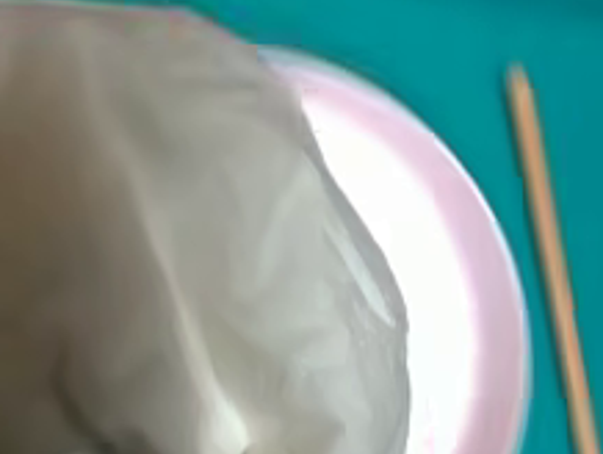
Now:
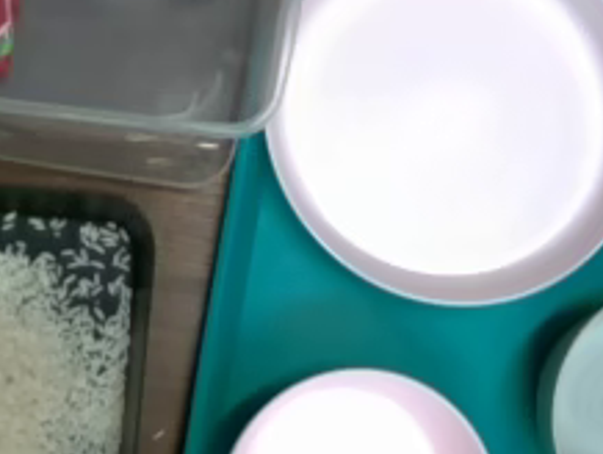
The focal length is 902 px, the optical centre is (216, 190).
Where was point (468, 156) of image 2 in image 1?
hidden
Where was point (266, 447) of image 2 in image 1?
out of view
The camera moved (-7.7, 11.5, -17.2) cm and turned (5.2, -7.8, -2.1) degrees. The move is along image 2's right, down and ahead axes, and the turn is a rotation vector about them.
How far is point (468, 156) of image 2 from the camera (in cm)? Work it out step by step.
Match in image 1: hidden, so can't triangulate
Depth by eye ~ 44.5 cm
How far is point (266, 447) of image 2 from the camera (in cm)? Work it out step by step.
Match in image 1: out of view, so can't triangulate
Depth by eye ~ 40.4 cm
